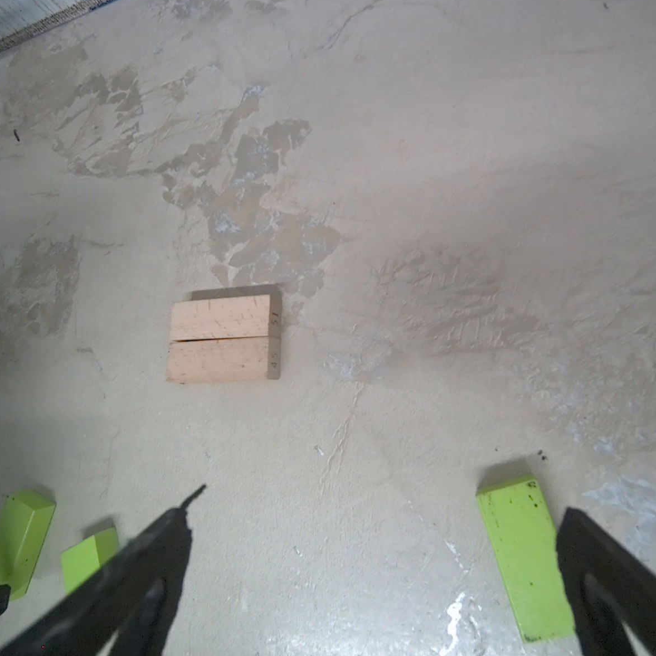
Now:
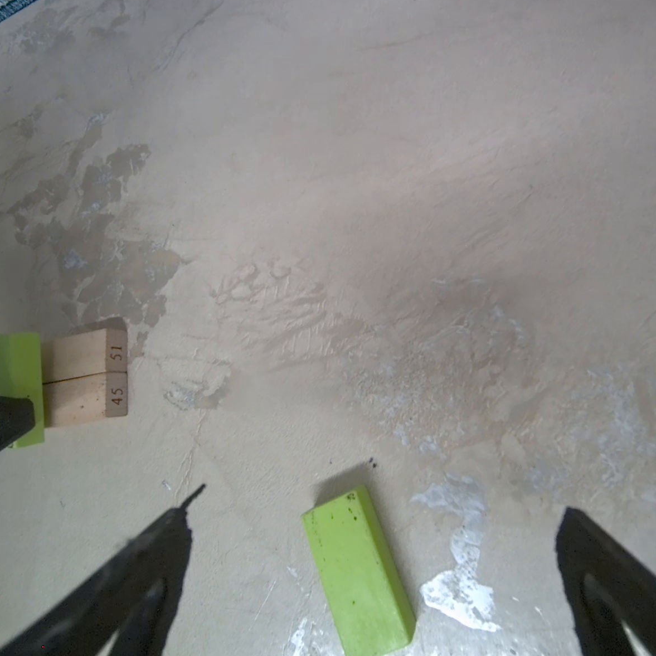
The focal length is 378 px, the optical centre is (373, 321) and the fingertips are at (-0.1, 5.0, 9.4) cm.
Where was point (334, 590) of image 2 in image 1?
[511, 570]
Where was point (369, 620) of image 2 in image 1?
[548, 602]
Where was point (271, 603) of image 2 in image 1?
[427, 575]
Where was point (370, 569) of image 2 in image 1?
[548, 555]
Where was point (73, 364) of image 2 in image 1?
[233, 324]
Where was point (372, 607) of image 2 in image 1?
[550, 590]
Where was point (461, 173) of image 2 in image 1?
[651, 186]
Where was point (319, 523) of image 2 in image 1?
[496, 505]
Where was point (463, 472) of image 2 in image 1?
[639, 476]
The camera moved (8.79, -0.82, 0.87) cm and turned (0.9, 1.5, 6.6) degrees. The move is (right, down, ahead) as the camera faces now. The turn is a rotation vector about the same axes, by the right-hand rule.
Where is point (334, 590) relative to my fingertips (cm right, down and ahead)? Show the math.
In image 1: (511, 570)
Lens distortion: small
With the camera's turn undone = (511, 570) rotated by (-0.9, -1.5, -6.6) degrees = (529, 559)
Disparity in x = 529 - 334 = 195 px
Pixels from centre = 529 - 373 = 156 px
Depth = (focal length × move right - pixels from centre × move ahead) / disparity = (378 × 8.79 - 156 × 0.87) / 195 = (3322.62 - 135.72) / 195 = 3186.9 / 195 = 16.3 cm
Right of the camera ≈ -1.7 cm
Down from the camera ≈ 10.9 cm
From the fingertips = (right, down, depth) - fingertips = (-1.7, 10.9, 16.3) - (-0.1, 5.0, 9.4) = (-1.6, 5.9, 6.9) cm
Would the fingertips close on that exact spot? no
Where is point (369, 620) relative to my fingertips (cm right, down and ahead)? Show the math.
In image 1: (548, 602)
Lens distortion: small
With the camera's turn undone = (548, 602) rotated by (-0.9, -1.5, -6.6) degrees = (569, 586)
Disparity in x = 569 - 369 = 200 px
Pixels from centre = 569 - 373 = 196 px
Depth = (focal length × move right - pixels from centre × move ahead) / disparity = (378 × 8.79 - 196 × 0.87) / 200 = (3322.62 - 170.52) / 200 = 3152.1 / 200 = 15.8 cm
Right of the camera ≈ -0.2 cm
Down from the camera ≈ 11.7 cm
From the fingertips = (right, down, depth) - fingertips = (-0.2, 11.7, 15.8) - (-0.1, 5.0, 9.4) = (-0.1, 6.7, 6.4) cm
Would the fingertips close on that exact spot? no
